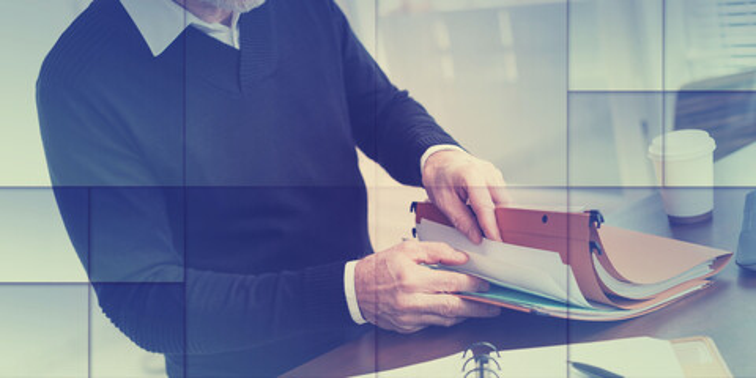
The span of the takeaway coffee cup at (685, 174) along its longest direction is 4.9 in.
The white cup lid at (681, 145) has a depth from the camera of 48.9 in.
The real width of the takeaway coffee cup at (685, 174) is roughly 2.9 in.
Judging from the image, the white shirt cuff at (352, 293) is about 2.9 in long.
